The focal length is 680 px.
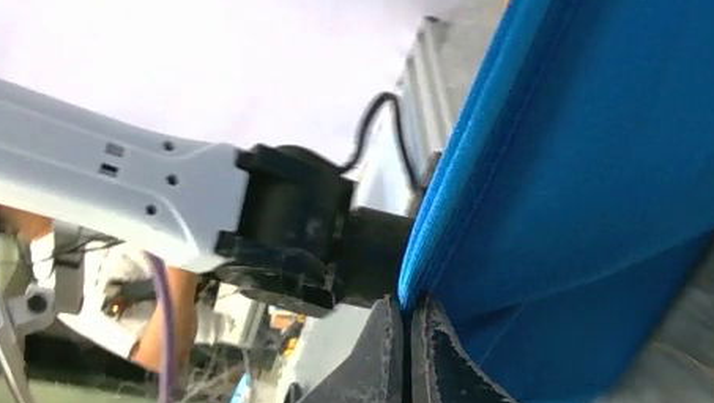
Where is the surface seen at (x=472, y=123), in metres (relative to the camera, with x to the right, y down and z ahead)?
(0.023, -0.015, 0.134)

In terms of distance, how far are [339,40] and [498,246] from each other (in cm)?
55.3

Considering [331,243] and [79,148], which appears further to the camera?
[331,243]

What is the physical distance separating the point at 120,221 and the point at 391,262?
154 mm

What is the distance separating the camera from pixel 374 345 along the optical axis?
4.40 inches

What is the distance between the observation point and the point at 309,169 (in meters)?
0.393

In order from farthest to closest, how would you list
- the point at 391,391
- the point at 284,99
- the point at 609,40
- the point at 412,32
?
the point at 284,99 > the point at 412,32 > the point at 609,40 > the point at 391,391

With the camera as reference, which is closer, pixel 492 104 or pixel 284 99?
pixel 492 104

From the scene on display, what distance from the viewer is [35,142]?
327 mm

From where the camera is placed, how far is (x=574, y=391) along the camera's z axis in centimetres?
23.5

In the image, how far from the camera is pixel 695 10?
0.132 m

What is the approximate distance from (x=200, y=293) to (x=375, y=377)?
1.388 m

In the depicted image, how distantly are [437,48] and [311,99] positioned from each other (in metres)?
0.149

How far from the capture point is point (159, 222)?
0.349 meters

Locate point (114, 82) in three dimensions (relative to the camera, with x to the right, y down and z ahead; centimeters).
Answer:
(-23.3, -11.4, 69.0)

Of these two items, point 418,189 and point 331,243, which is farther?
point 418,189

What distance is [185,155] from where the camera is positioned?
0.359 m

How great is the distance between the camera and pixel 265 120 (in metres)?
0.723

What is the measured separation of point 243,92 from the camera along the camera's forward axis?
2.301ft

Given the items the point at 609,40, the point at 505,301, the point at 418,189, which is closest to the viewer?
the point at 609,40

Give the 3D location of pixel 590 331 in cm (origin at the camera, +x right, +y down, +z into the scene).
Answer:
(7.8, 4.3, 21.8)

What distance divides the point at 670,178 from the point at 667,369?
0.102 meters

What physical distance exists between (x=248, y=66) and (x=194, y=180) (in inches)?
13.79
